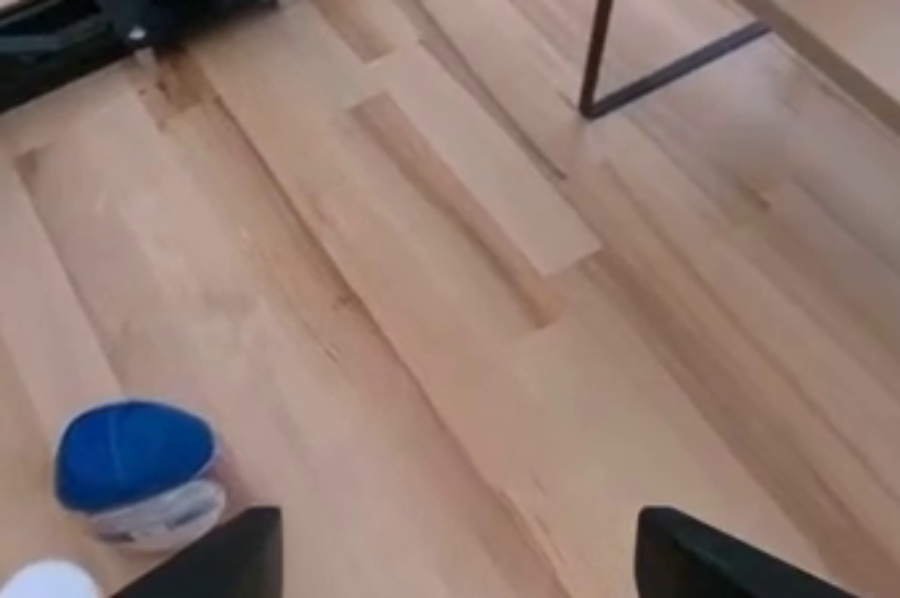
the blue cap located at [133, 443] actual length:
64 mm.
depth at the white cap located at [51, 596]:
351 mm.
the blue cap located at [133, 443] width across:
40 mm.
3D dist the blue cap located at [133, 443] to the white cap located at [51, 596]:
71 mm.
